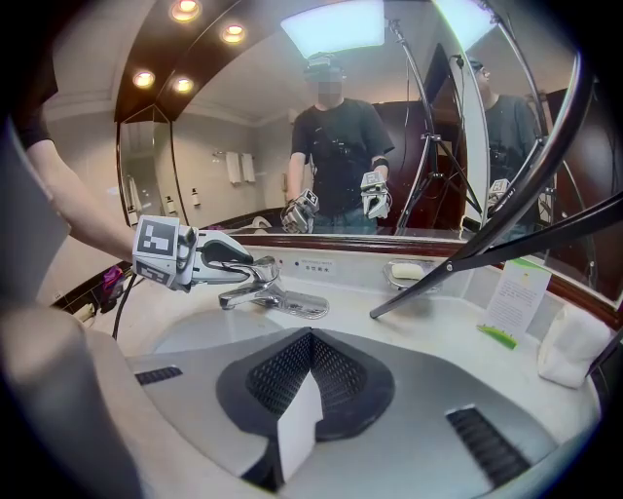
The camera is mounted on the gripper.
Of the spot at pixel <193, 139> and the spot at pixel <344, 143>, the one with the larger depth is the spot at pixel <193, 139>.
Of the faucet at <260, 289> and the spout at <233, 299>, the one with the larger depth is the faucet.
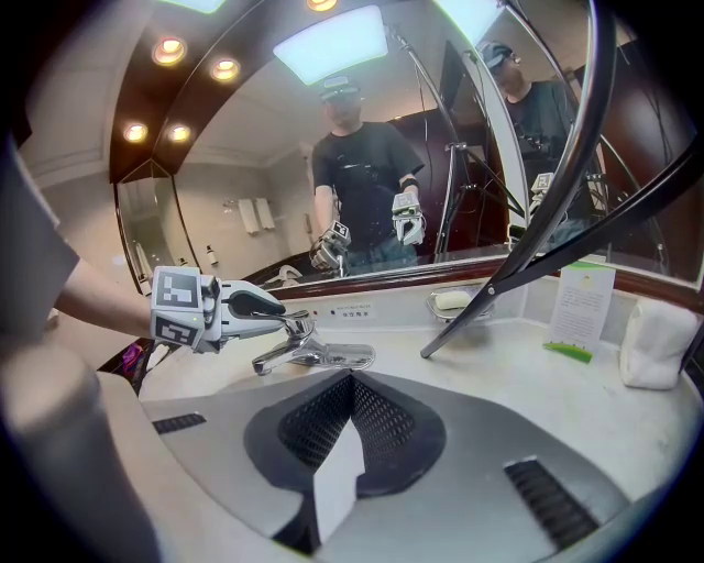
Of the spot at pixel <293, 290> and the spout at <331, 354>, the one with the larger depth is the spot at pixel <293, 290>.
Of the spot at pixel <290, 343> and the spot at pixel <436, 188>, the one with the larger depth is the spot at pixel <436, 188>.
